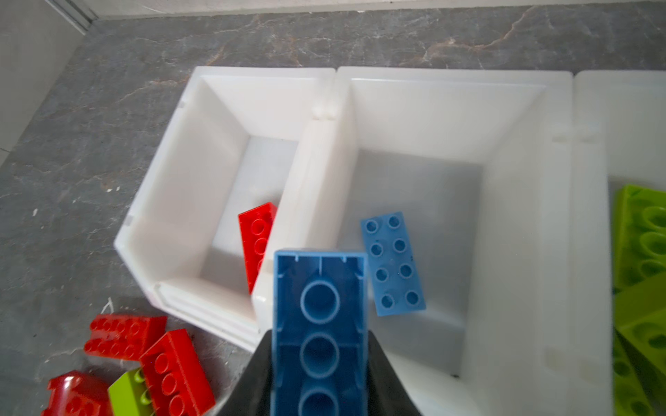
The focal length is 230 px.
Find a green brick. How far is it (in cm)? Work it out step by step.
Position in the image: (128, 392)
Edge pixels: (110, 401), (147, 391)
Size in pixels = sqrt((147 - 110)^2 + (401 - 391)^2) = 38 px
Real size: about 2.8 cm
Distance from the camera = focal length * real size / size in pixels = 230 * 2.8 / 38 = 16.9 cm
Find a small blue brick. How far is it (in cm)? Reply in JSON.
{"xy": [394, 275], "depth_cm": 15.6}
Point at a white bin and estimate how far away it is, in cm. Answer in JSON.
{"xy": [477, 150], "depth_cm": 16.7}
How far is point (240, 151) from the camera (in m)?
0.240
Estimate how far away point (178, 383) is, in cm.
17.6
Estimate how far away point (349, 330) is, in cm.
7.6
